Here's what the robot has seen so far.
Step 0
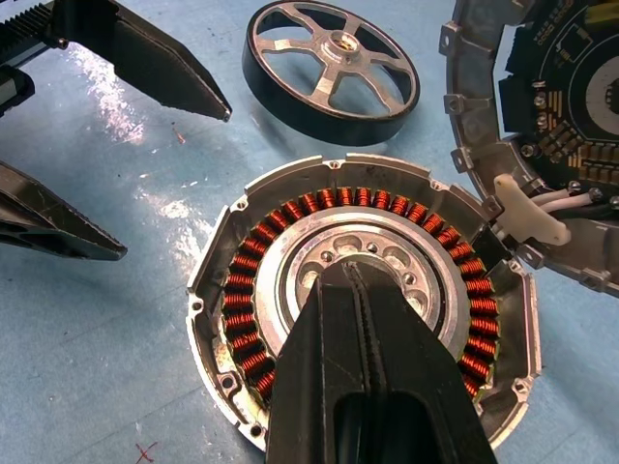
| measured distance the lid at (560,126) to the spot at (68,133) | 19.5 centimeters |
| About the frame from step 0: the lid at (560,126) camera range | 9.2 centimeters |
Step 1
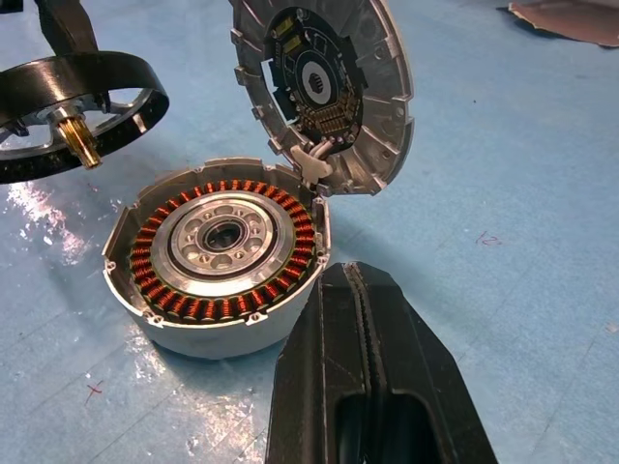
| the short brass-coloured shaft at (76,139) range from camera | 15.7 centimeters |
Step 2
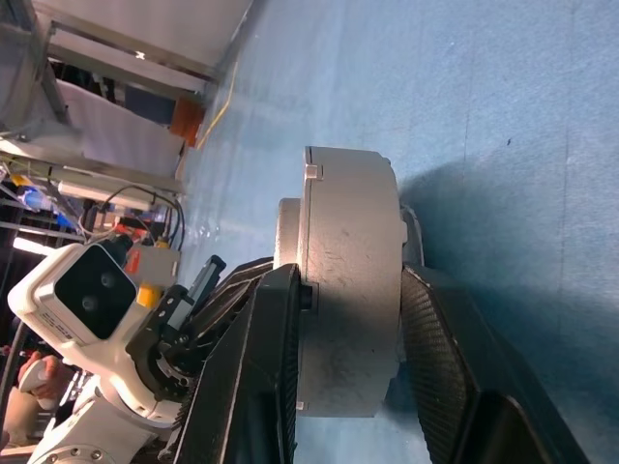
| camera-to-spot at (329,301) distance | 9.5 centimeters |
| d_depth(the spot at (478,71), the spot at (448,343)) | 7.0 centimeters |
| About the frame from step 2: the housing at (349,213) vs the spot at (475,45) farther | the spot at (475,45) |
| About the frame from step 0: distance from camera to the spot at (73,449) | 11.3 centimeters |
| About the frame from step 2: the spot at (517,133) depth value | 11.5 centimeters |
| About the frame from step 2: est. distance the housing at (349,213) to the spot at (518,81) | 7.1 centimeters |
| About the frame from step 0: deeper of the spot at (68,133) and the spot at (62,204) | the spot at (68,133) |
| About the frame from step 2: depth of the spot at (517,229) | 10.8 centimeters |
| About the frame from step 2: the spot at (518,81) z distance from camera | 11.8 centimeters |
